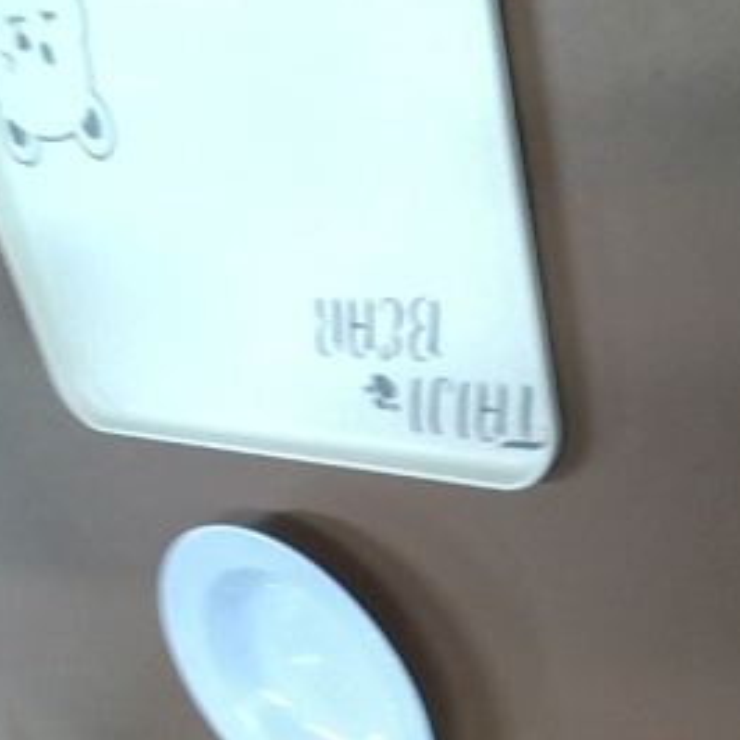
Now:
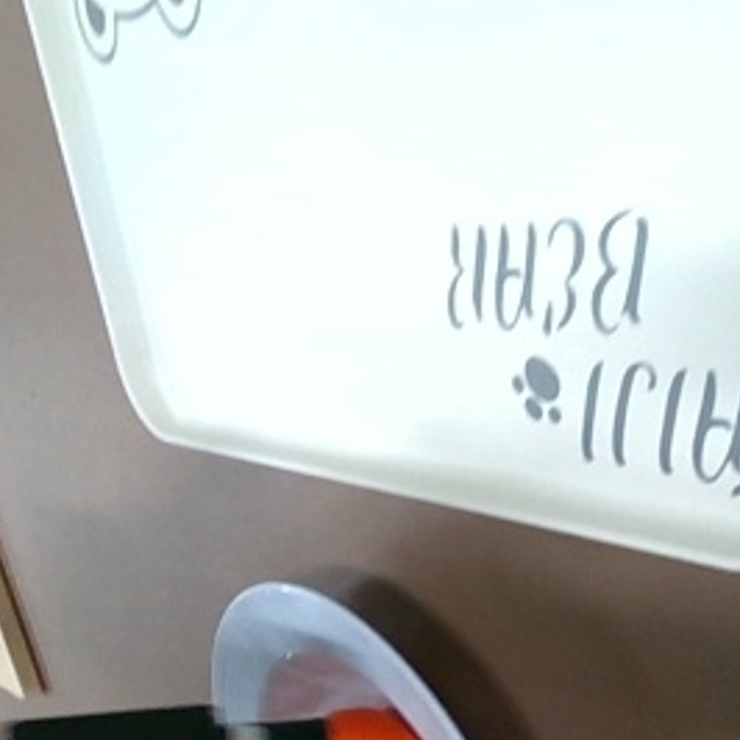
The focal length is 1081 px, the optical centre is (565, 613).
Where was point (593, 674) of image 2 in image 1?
[436, 558]
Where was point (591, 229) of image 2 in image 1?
[405, 303]
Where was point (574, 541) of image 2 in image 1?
[414, 479]
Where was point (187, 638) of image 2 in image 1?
[119, 574]
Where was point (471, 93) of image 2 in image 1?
[322, 223]
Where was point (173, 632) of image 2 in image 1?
[106, 571]
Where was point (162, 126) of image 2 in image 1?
[83, 215]
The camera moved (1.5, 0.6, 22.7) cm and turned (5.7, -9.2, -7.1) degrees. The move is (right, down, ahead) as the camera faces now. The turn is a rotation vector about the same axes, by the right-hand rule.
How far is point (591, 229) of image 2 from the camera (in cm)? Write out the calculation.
Same point in image 1: (405, 303)
Lens distortion: small
Without the rotation = (405, 303) rotated by (-5.7, 9.2, 7.1) degrees = (613, 412)
Parallax in y = 412 - 229 = 183 px
Pixels from centre = 412 - 613 = -201 px
Depth = (focal length * move down - pixels from centre * move ahead) / parallax = (1081 * 0.6 - (-201) * 22.7) / 183 = (648.6 - (-4562.7)) / 183 = 5211.3 / 183 = 28.5 cm
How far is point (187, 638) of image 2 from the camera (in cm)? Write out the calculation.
Same point in image 1: (119, 574)
Lens distortion: small
Without the rotation = (119, 574) rotated by (-5.7, 9.2, 7.1) degrees = (312, 639)
Parallax in x = 312 - 187 = 125 px
Pixels from centre = 312 - 565 = -253 px
Depth = (focal length * move right - pixels from centre * move ahead) / parallax = (1081 * 1.5 - (-253) * 22.7) / 125 = (1621.5 - (-5743.1)) / 125 = 7364.6 / 125 = 58.9 cm
